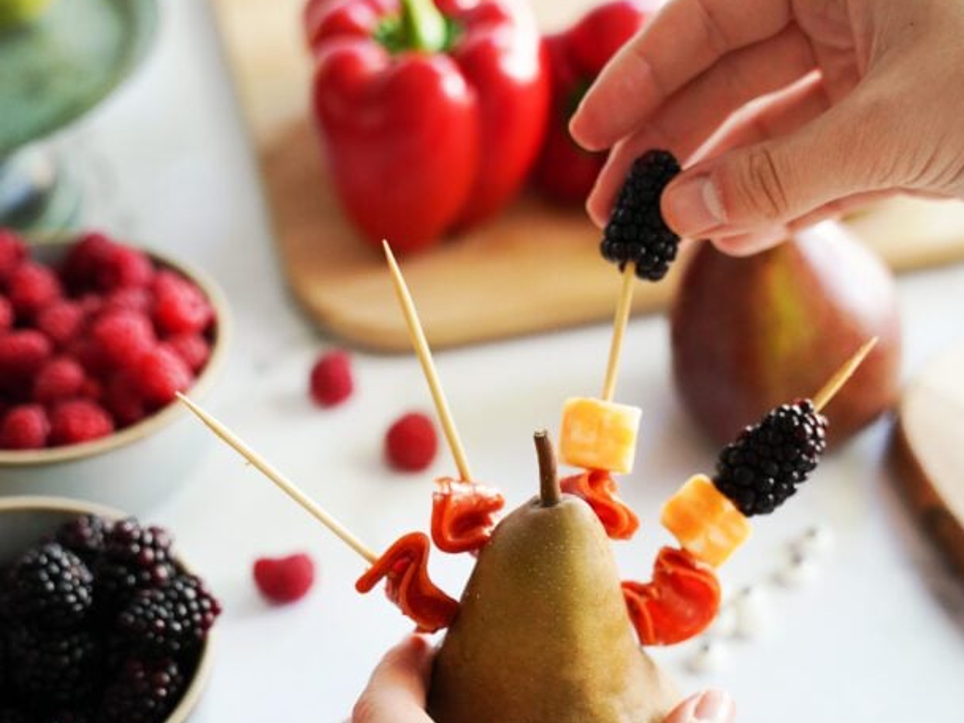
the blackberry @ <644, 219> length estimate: 32 millimeters
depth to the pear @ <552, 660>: 478 millimeters
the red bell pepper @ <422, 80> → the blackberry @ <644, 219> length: 198 millimeters
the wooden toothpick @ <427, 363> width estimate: 3 millimeters
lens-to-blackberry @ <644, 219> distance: 524 millimeters
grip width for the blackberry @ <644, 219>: 16 millimeters
